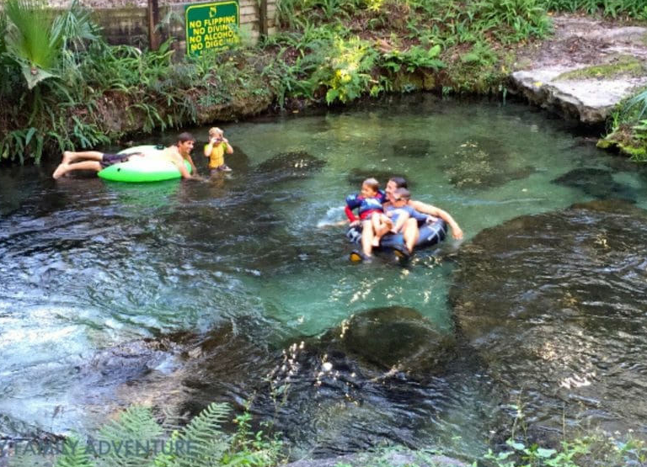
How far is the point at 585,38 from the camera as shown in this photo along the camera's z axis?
53.1 feet

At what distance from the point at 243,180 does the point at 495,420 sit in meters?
6.29

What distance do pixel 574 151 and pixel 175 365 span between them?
847cm

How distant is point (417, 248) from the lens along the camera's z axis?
8646mm

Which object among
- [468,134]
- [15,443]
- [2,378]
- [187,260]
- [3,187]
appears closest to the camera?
[15,443]

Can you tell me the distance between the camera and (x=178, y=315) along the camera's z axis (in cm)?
728

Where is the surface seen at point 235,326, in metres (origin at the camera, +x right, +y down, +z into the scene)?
(-0.83, 0.88, 7.12)

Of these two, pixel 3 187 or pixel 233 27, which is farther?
pixel 233 27

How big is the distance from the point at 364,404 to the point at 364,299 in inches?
74.7

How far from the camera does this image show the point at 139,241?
8.95 m

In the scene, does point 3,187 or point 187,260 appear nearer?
point 187,260

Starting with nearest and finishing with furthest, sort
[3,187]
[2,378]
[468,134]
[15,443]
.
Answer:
[15,443] → [2,378] → [3,187] → [468,134]

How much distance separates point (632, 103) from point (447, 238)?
5.16m

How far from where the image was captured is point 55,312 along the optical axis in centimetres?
726

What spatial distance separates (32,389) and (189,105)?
26.1ft

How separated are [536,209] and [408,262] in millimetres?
2540

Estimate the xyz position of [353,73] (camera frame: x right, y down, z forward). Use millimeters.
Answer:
(586, -3134, 14717)

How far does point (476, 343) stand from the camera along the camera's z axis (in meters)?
6.79

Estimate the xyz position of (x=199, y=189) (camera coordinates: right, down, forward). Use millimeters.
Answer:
(-1765, -622, 10699)

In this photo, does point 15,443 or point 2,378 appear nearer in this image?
point 15,443

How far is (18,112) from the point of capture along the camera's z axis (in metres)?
11.6

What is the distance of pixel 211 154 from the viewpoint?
443 inches

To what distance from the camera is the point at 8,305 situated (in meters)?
7.37
